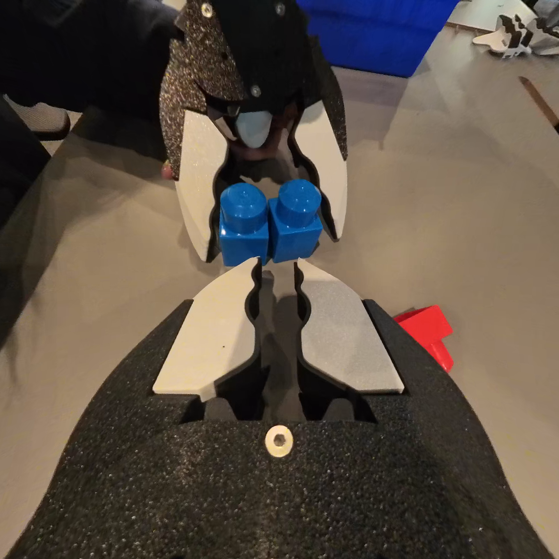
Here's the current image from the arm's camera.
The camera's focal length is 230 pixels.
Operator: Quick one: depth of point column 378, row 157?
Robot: about 256 millimetres
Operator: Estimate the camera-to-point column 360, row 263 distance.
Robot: about 195 millimetres
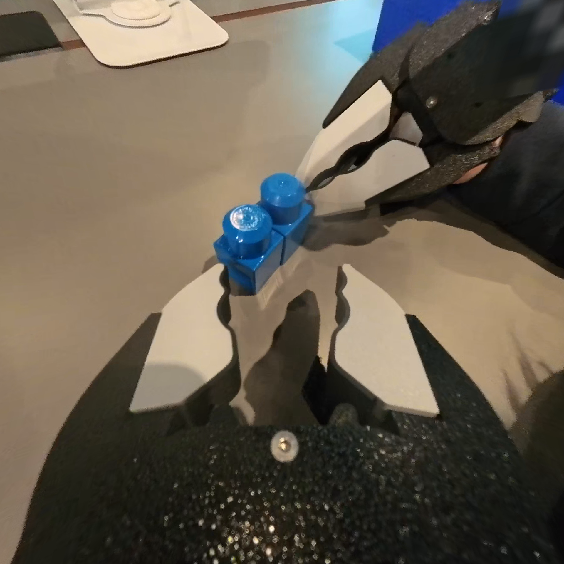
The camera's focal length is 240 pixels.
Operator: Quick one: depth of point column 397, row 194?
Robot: about 150 millimetres
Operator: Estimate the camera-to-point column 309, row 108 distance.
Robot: about 269 millimetres
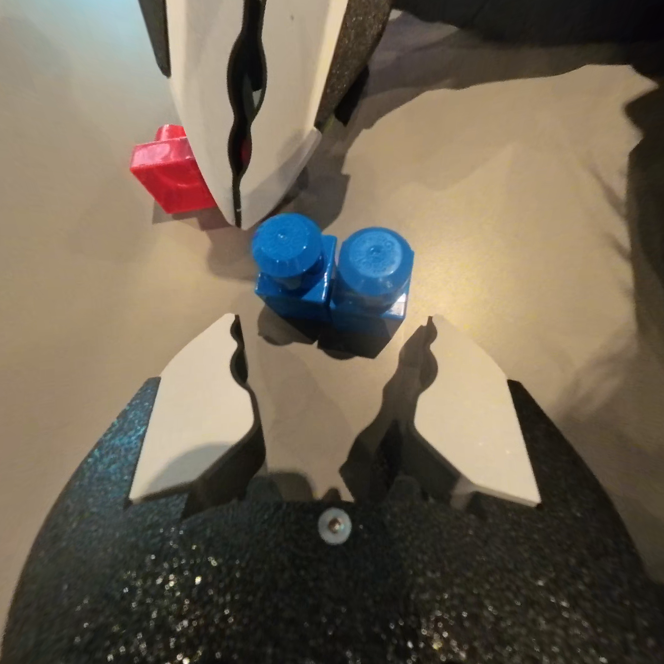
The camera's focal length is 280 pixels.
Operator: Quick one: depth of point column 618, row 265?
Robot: about 147 millimetres
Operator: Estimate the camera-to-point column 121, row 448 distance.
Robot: about 66 millimetres
